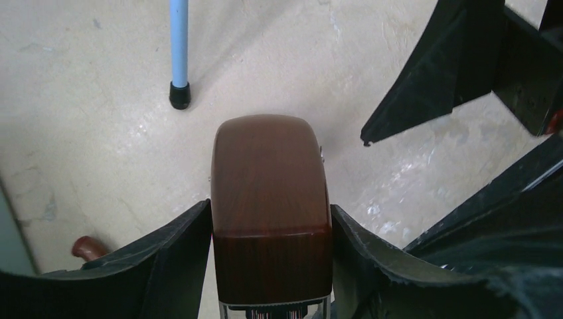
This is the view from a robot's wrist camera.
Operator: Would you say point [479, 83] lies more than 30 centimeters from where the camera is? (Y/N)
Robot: N
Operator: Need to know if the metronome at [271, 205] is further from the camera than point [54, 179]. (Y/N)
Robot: N
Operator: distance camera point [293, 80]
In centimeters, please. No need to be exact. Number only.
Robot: 29
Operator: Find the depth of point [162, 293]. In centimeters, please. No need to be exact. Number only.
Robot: 8
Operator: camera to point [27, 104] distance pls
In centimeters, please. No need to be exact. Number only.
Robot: 28
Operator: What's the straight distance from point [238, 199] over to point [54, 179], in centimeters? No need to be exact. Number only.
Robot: 27
